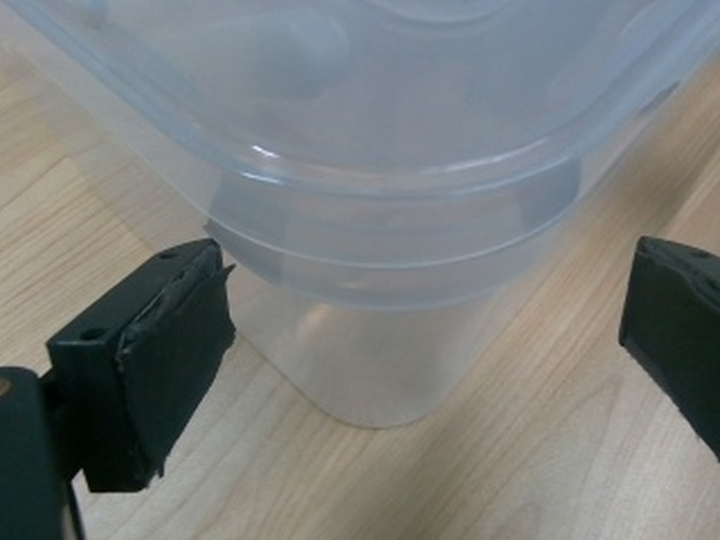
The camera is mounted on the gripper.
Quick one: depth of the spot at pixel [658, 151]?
20.7 centimetres.
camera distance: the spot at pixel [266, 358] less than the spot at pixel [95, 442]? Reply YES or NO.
NO
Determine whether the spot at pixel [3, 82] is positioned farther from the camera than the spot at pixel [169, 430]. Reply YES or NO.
YES
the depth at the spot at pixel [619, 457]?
It's roughly 14.0 centimetres from the lens.
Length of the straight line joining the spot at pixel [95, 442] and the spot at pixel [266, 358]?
Straight line: 9.1 centimetres.
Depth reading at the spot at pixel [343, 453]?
I'd say 14.4 centimetres.
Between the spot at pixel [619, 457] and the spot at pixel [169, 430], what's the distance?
~12.8 centimetres
